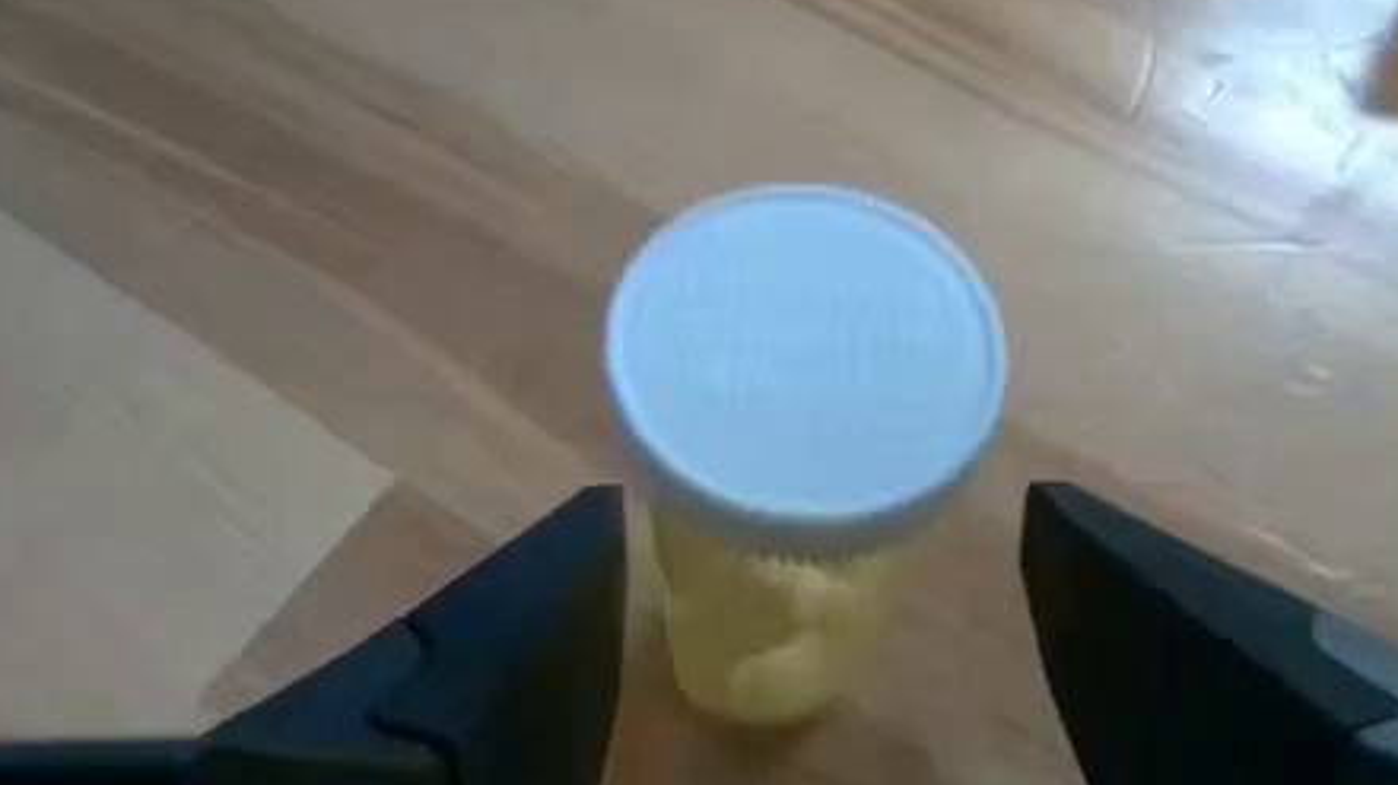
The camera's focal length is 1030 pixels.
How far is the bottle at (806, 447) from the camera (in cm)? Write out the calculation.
Actual size ≈ 2.3 cm
Edge pixels: (645, 484), (1001, 403)
Size in the image = √((1001 - 645)² + (484 - 403)²) = 365 px
Distance from the camera = focal length · actual size / size in the image = 1030 · 2.3 / 365 = 6.5 cm
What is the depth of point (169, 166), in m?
0.153
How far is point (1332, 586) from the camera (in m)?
0.126
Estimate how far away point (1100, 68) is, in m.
0.173
